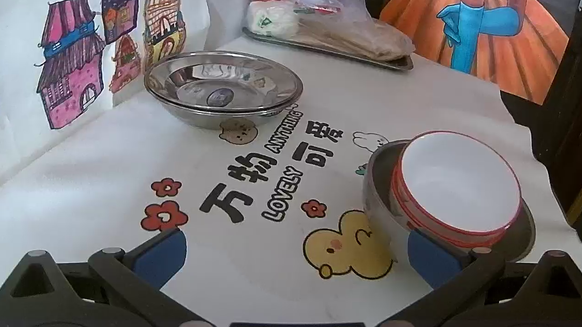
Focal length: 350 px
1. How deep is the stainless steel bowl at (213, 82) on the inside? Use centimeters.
approximately 2.6 centimetres
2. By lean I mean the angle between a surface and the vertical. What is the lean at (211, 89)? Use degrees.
approximately 86°
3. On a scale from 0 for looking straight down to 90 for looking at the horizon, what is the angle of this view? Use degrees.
approximately 54°
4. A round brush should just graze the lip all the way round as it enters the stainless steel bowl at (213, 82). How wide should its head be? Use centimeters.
approximately 15.0 centimetres
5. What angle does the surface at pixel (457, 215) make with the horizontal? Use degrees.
approximately 5°
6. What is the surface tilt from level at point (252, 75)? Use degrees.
approximately 32°
